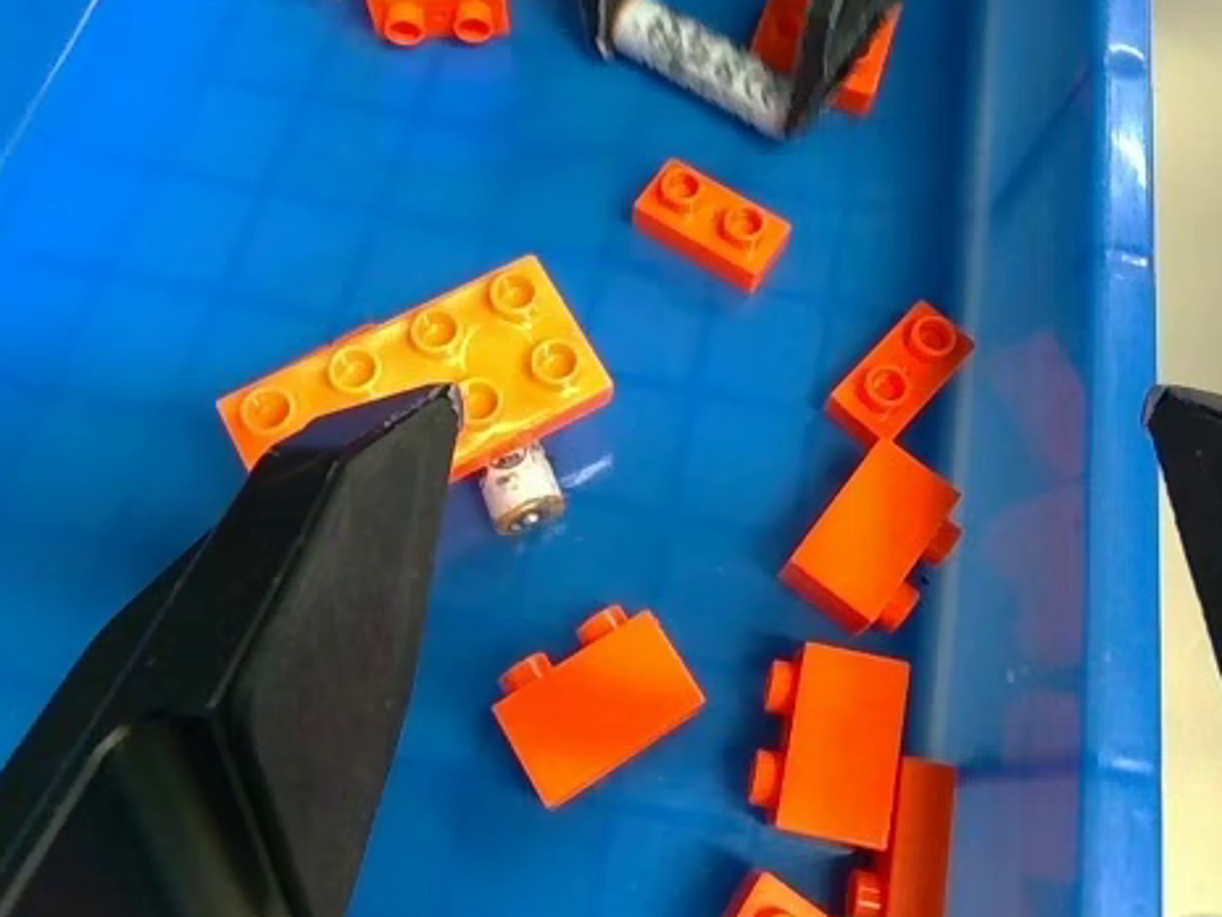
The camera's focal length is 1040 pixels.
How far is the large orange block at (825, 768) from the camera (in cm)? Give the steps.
Actual size ~ 2.9 cm
Endpoints: (813, 837), (847, 651)
Size in the image = sqrt((847 - 813)**2 + (837 - 651)**2) = 189 px
Distance from the camera = focal length * actual size / size in the image = 1040 * 2.9 / 189 = 16.0 cm
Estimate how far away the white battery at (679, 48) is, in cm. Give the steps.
Actual size ~ 4.3 cm
Endpoints: (617, 13), (789, 110)
Size in the image = sqrt((789 - 617)**2 + (110 - 13)**2) = 197 px
Distance from the camera = focal length * actual size / size in the image = 1040 * 4.3 / 197 = 22.7 cm
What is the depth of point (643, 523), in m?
0.185
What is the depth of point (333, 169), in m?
0.208
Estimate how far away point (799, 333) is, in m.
0.203
